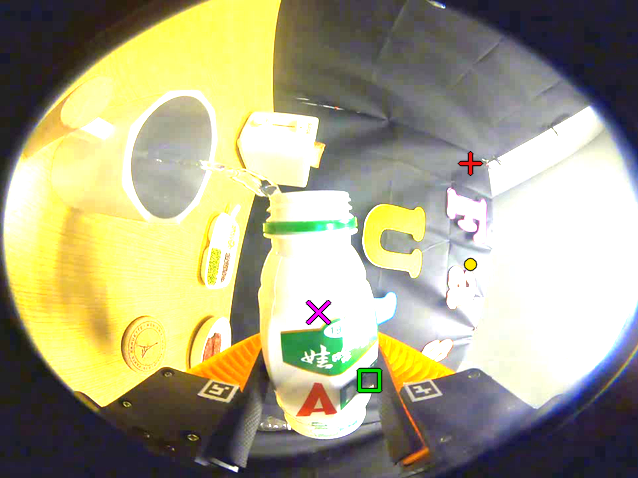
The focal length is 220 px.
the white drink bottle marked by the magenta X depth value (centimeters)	8.0
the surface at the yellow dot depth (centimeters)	104.6
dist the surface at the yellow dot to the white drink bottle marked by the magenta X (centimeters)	131.5
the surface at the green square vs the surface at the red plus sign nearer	surface at the green square
